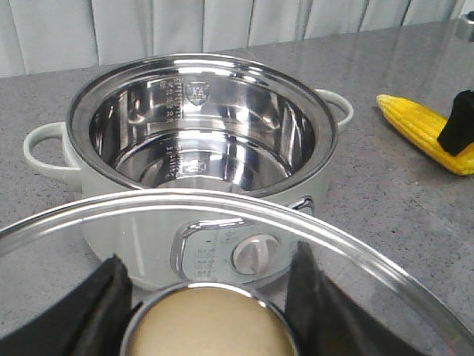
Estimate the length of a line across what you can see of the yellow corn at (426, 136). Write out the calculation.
Real size ≈ 5.2 cm
Endpoints: (419, 148), (440, 115)
Apparent size = √((440 - 419)² + (148 - 115)²) = 39 px
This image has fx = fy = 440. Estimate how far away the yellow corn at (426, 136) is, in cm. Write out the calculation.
Depth = focal length × real size / apparent size = 440 × 5.2 / 39 = 58.7 cm
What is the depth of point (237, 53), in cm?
81.4
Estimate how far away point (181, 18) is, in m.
0.748
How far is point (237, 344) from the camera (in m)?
0.095
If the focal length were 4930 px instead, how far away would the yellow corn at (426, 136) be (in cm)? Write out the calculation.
Depth = focal length × real size / apparent size = 4930 × 5.2 / 39 = 657.3 cm
